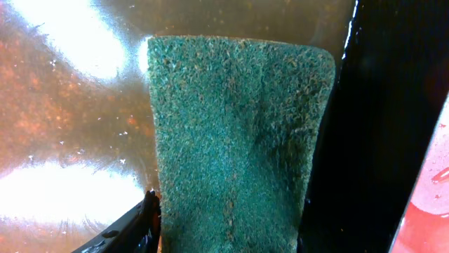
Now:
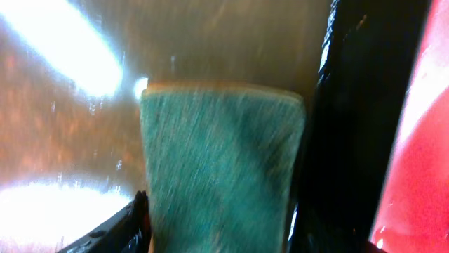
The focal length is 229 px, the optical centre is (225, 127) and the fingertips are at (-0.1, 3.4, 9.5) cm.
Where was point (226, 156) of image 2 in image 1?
[243, 116]
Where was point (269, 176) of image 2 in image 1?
[293, 137]
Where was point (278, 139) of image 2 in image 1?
[304, 94]
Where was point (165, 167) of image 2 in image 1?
[175, 125]
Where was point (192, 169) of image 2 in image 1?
[205, 129]
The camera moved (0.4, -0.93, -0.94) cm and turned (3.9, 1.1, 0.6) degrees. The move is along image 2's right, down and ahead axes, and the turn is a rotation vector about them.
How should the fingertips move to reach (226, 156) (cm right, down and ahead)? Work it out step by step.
Match in image 1: (243, 116)
Lens distortion: small
Corrected for the turn = (243, 116) rotated by (-3.9, -1.1, -0.6) degrees = (239, 131)
Parallax in y = 131 − 156 = -25 px
Pixels from centre = 131 − 127 = 4 px
Depth = (focal length × move down − pixels from centre × move ahead) ÷ parallax = (229 × (-0.93) − 4 × (-0.94)) ÷ (-25) = (-212.97 − (-3.76)) ÷ (-25) = -209.21 ÷ (-25) = 8.4 cm
Right of the camera = (x − centre x) × depth ÷ focal length = (226 − 225) × 8.4 ÷ 229 = 0.0 cm
Down from the camera = (y − centre y) × depth ÷ focal length = (156 − 127) × 8.4 ÷ 229 = 1.1 cm
Offset = (right, down, depth) − fingertips = (0.0, 1.1, 8.4) − (-0.1, 3.4, 9.5) = (0.1, -2.3, -1.1) cm
Between the fingers? no
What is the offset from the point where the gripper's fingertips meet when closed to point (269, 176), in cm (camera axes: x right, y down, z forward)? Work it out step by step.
Match in image 1: (293, 137)
Lens distortion: small
Corrected for the turn = (293, 137) rotated by (-3.9, -1.1, -0.6) degrees = (289, 152)
Parallax in y = 152 − 176 = -24 px
Pixels from centre = 152 − 127 = 25 px
Depth = (focal length × move down − pixels from centre × move ahead) ÷ parallax = (229 × (-0.93) − 25 × (-0.94)) ÷ (-24) = (-212.97 − (-23.5)) ÷ (-24) = -189.47 ÷ (-24) = 7.9 cm
Right of the camera = (x − centre x) × depth ÷ focal length = (269 − 225) × 7.9 ÷ 229 = 1.5 cm
Down from the camera = (y − centre y) × depth ÷ focal length = (176 − 127) × 7.9 ÷ 229 = 1.7 cm
Offset = (right, down, depth) − fingertips = (1.5, 1.7, 7.9) − (-0.1, 3.4, 9.5) = (1.6, -1.7, -1.6) cm
Between the fingers? no
